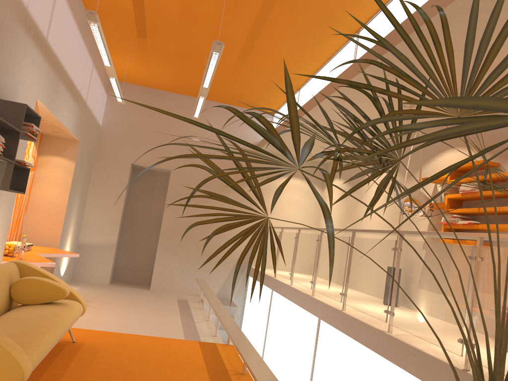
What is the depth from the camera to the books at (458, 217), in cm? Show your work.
Opposite edges: (444, 216), (472, 218)
True span parallel to the image plane: about 32.1 cm
Span in pixels = sqrt((472 - 444)^2 + (218 - 216)^2) = 28 px
Focal length: about 440 px
Depth = focal length * true span / span in pixels = 440 * 32.1 / 28 = 504.4 cm
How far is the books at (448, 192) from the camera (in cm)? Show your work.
Opposite edges: (437, 192), (458, 192)
True span parallel to the image plane: about 26.1 cm
Span in pixels = 458 - 437 = 21 px
Depth = focal length * true span / span in pixels = 440 * 26.1 / 21 = 546.9 cm
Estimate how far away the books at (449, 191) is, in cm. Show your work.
Opposite edges: (438, 188), (459, 188)
True span parallel to the image plane: about 25.7 cm
Span in pixels = 459 - 438 = 21 px
Depth = focal length * true span / span in pixels = 440 * 25.7 / 21 = 538.5 cm
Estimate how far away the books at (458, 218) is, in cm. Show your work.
Opposite edges: (441, 220), (472, 218)
True span parallel to the image plane: about 36.4 cm
Span in pixels = sqrt((472 - 441)^2 + (220 - 218)^2) = 31 px
Depth = focal length * true span / span in pixels = 440 * 36.4 / 31 = 516.6 cm
